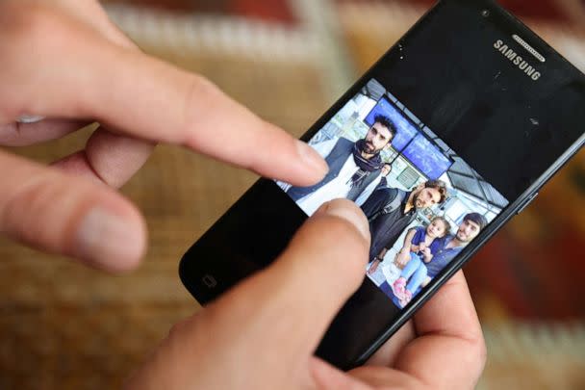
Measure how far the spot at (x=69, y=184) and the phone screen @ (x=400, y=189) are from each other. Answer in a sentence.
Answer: It's about 4.2 inches.
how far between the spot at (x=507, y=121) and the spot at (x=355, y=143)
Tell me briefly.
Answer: approx 1.8 inches
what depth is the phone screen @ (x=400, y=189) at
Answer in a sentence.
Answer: The depth is 11.5 inches.
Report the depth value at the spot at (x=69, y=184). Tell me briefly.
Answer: Close to 9.2 inches.
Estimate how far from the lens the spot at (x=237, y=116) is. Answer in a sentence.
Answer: The spot at (x=237, y=116) sits about 10.1 inches away.
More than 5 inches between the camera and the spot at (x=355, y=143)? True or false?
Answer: True.
